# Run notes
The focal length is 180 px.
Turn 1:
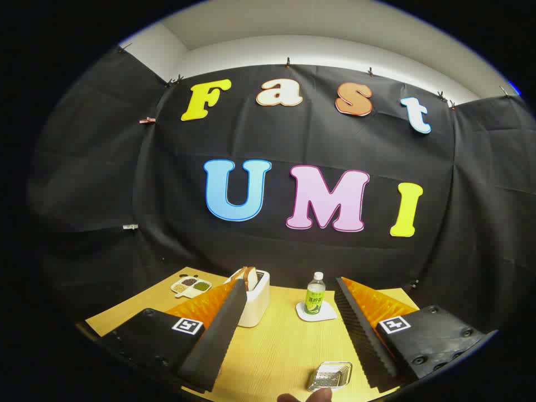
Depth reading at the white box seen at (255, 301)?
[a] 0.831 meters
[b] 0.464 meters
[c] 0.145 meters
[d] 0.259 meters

b

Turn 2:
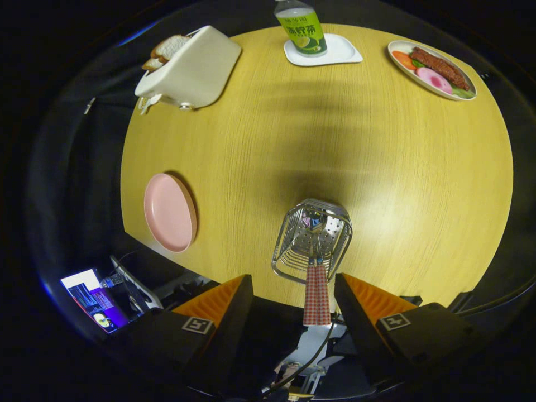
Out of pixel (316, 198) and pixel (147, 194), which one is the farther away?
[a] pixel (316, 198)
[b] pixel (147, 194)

b

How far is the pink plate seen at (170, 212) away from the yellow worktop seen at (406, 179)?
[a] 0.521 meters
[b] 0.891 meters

a

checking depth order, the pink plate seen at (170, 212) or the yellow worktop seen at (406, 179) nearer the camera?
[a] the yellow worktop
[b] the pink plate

a

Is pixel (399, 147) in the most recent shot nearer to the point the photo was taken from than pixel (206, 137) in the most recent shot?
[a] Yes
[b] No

a

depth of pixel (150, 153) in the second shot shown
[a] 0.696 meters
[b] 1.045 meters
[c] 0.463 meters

c

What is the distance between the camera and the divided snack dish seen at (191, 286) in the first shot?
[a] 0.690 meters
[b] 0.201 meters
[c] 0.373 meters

a

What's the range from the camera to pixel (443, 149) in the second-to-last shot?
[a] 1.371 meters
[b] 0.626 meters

b

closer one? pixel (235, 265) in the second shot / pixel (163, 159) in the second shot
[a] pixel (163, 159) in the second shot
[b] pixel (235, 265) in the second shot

b

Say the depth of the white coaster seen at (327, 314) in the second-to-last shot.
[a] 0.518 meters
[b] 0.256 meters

a

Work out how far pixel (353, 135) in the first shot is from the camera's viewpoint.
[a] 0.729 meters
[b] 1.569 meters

a

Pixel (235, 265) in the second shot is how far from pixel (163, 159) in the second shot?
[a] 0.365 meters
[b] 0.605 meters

a

